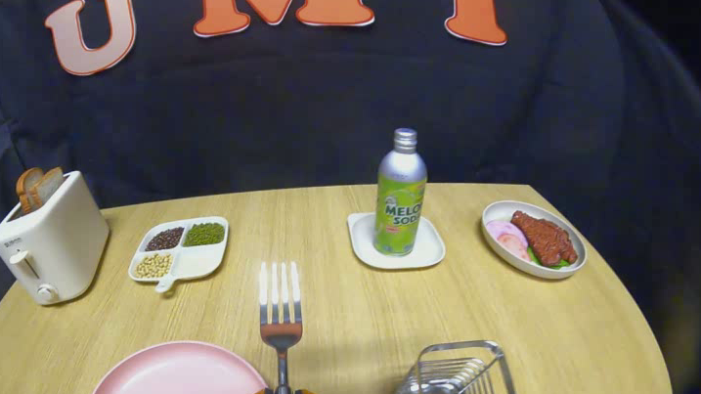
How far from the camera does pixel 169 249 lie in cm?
43.6

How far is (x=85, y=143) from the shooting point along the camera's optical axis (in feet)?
1.990

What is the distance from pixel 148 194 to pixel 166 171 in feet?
0.347

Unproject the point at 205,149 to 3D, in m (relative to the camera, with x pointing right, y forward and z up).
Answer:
(-0.311, 0.657, 0.135)

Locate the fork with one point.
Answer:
[280,309]

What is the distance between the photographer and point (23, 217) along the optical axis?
0.278m

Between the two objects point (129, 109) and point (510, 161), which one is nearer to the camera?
point (129, 109)

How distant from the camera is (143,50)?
511mm

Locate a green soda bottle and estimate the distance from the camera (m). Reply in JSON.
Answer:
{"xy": [401, 192], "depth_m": 0.388}

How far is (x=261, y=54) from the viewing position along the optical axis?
554 millimetres

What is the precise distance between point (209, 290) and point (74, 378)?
235 mm

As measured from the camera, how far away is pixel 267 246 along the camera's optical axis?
47.3 centimetres

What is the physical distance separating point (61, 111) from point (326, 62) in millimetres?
659

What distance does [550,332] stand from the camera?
311 millimetres

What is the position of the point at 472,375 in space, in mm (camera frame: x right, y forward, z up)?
(120, 229, -170)

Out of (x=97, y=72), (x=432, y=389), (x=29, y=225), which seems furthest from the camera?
(x=97, y=72)

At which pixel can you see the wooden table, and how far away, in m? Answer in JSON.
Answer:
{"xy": [334, 309], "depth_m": 0.357}

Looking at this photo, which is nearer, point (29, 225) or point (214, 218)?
point (29, 225)

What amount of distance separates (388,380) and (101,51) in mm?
867

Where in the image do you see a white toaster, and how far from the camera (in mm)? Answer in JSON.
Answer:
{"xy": [52, 245], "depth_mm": 291}

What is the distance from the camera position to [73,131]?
0.581 meters
